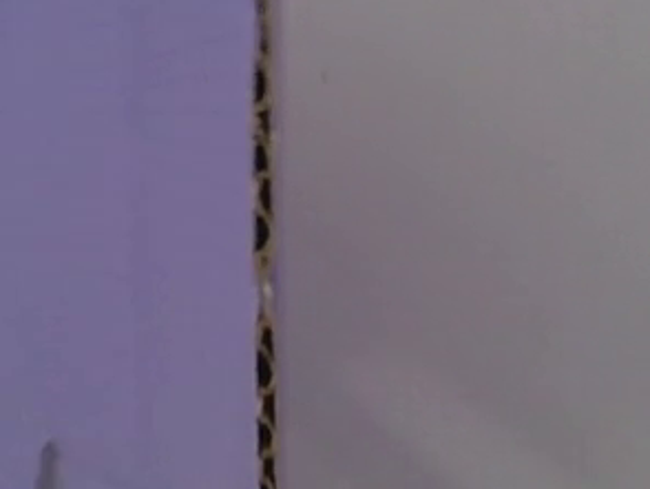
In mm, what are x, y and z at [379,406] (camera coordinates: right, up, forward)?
(15, -45, 240)

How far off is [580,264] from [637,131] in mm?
42

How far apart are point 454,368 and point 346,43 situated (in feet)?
0.381

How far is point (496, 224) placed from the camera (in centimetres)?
25.0

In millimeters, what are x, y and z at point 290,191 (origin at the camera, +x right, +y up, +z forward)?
(-11, 16, 274)

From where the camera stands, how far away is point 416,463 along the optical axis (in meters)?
0.231

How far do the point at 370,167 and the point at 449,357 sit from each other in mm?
66

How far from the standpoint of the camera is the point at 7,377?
10.59 inches

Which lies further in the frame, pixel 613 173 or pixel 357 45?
pixel 357 45

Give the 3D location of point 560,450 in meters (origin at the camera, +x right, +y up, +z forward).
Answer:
(0.060, -0.053, 0.222)

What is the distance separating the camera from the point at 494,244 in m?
0.248

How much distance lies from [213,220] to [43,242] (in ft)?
0.199

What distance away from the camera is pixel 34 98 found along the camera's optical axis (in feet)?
1.004

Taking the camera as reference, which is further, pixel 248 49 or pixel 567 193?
pixel 248 49

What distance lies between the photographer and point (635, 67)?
0.256 m

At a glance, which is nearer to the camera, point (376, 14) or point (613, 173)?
point (613, 173)

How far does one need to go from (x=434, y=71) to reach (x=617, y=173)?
0.215 ft

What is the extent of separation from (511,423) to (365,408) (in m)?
0.040

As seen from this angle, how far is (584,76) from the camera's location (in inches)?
10.22

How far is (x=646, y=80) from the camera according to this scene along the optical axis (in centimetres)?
25.3

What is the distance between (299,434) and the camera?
243mm
